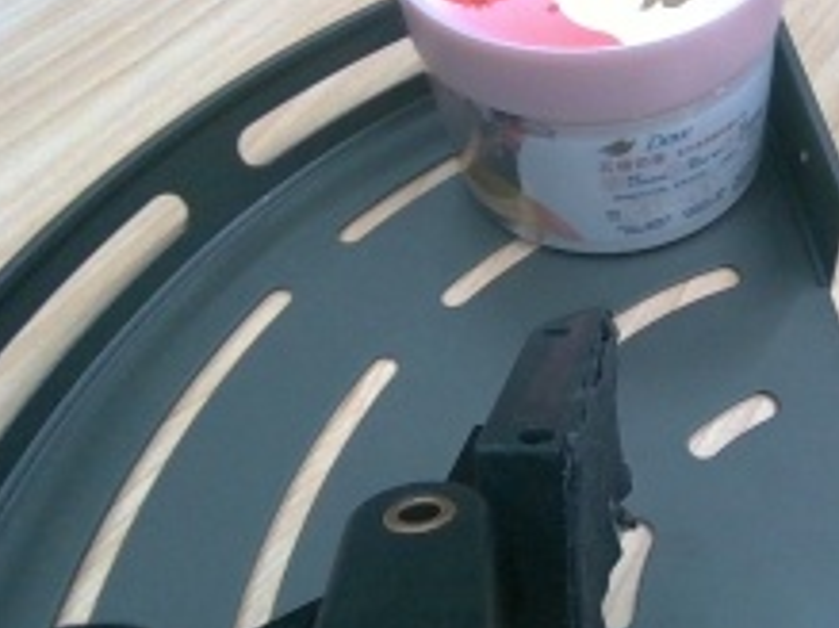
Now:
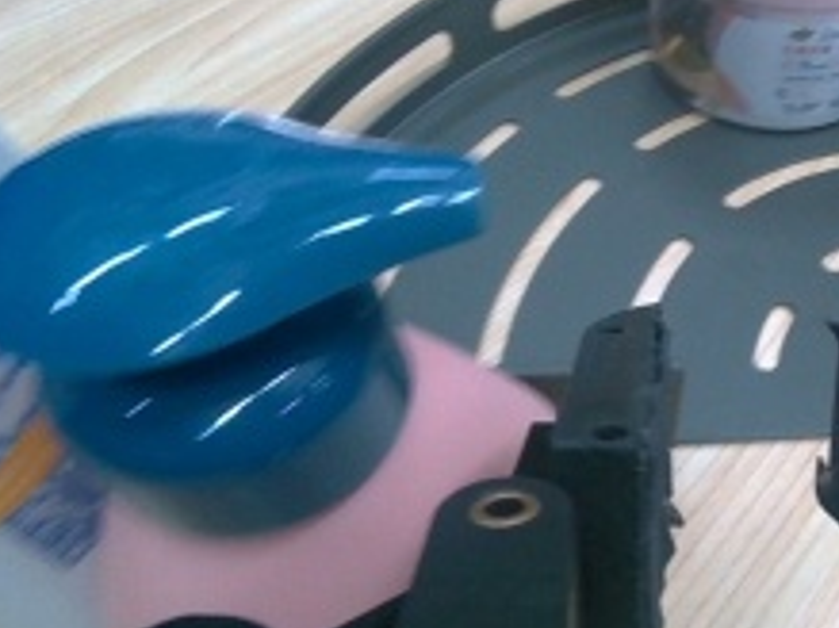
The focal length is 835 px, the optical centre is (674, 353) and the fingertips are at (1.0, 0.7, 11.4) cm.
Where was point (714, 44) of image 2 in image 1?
[514, 165]
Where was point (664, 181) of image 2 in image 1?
[481, 347]
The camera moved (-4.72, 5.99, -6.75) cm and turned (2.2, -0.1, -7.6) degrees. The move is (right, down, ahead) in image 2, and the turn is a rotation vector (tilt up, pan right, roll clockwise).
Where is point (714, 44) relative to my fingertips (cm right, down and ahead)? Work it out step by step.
Same point in image 1: (514, 165)
Lens distortion: small
With the camera's turn undone = (514, 165) rotated by (-2.2, 0.1, 7.6) degrees = (541, 179)
Shift in x = 541 − 714 = -173 px
Pixels from centre = 541 − 674 = -133 px
Depth = (focal length × move right − pixels from centre × move ahead) / shift = (835 × (-4.72) − (-133) × (-6.75)) / (-173) = (-3941.2 − 897.75) / (-173) = -4838.95 / (-173) = 28.0 cm
Right of the camera = (x − centre x) × depth / focal length = (714 − 674) × 28.0 / 835 = 1.3 cm
Down from the camera = (y − centre y) × depth / focal length = (44 − 353) × 28.0 / 835 = -10.4 cm
Offset = (right, down, depth) − fingertips = (1.3, -10.4, 28.0) − (1.0, 0.7, 11.4) = (0.3, -11.1, 16.6) cm
If I closed now, would that point be between the fingertips? no
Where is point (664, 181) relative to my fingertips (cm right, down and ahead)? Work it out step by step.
Same point in image 1: (481, 347)
Lens distortion: small
With the camera's turn undone = (481, 347) rotated by (-2.2, 0.1, 7.6) degrees = (483, 354)
Shift in x = 483 − 664 = -181 px
Pixels from centre = 483 − 674 = -191 px
Depth = (focal length × move right − pixels from centre × move ahead) / shift = (835 × (-4.72) − (-191) × (-6.75)) / (-181) = (-3941.2 − 1289.25) / (-181) = -5230.45 / (-181) = 28.9 cm
Right of the camera = (x − centre x) × depth / focal length = (664 − 674) × 28.9 / 835 = -0.3 cm
Down from the camera = (y − centre y) × depth / focal length = (181 − 353) × 28.9 / 835 = -6.0 cm
Offset = (right, down, depth) − fingertips = (-0.3, -6.0, 28.9) − (1.0, 0.7, 11.4) = (-1.3, -6.7, 17.5) cm
If I closed now, would that point be between the fingertips? no
